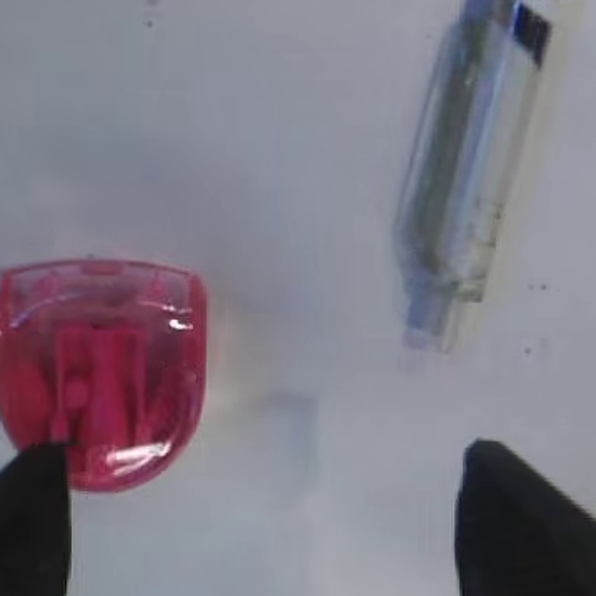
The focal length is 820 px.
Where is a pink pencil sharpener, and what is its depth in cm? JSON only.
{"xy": [97, 370], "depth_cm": 14.1}
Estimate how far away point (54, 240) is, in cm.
14.9
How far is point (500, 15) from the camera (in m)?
0.138
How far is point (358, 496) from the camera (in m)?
0.167
